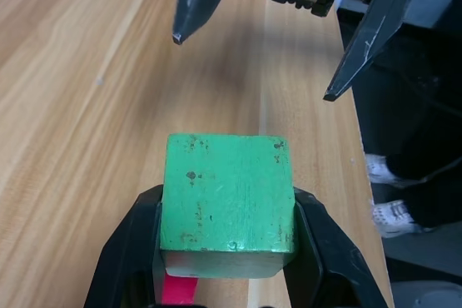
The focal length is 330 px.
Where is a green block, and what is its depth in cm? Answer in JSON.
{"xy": [229, 200], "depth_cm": 10.2}
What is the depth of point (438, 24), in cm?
160.6
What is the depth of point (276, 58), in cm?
33.4
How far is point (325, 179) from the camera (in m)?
0.25
